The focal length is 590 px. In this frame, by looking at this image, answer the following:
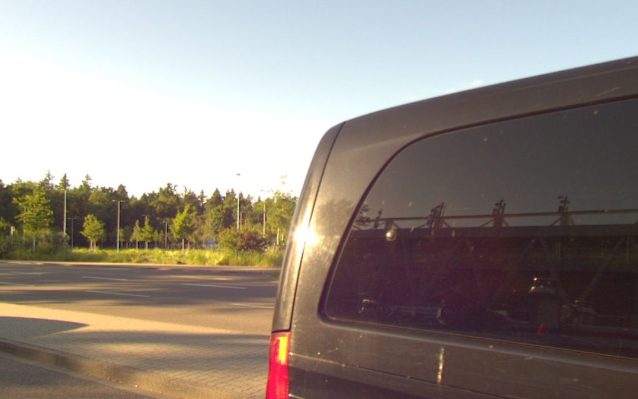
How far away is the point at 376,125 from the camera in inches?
62.2

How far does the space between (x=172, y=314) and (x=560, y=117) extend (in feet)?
35.6

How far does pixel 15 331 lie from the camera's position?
815cm

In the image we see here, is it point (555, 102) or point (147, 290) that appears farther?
point (147, 290)

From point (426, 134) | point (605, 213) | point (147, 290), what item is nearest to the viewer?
point (605, 213)

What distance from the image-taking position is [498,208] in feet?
4.52

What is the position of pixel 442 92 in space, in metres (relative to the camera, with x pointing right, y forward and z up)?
(0.30, 1.52, 0.26)

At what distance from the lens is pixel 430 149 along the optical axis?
1.48 m

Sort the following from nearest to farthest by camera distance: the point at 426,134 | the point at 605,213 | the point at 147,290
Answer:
the point at 605,213
the point at 426,134
the point at 147,290

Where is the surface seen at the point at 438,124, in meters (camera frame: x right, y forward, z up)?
(0.29, 1.50, 0.17)

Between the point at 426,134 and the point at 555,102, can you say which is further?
the point at 426,134

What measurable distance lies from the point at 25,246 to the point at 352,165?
51.3m

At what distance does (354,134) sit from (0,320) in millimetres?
9663

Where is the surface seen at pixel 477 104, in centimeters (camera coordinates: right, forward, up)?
(37, 146, 22)

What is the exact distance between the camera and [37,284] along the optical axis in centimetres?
2007

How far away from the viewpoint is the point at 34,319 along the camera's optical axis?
363 inches

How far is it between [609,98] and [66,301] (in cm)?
1470

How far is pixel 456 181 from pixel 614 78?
0.37m

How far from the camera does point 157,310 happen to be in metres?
12.0

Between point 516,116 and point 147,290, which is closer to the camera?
point 516,116

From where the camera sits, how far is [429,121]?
142 centimetres

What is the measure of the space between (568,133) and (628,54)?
197 mm

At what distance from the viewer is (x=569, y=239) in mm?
1256
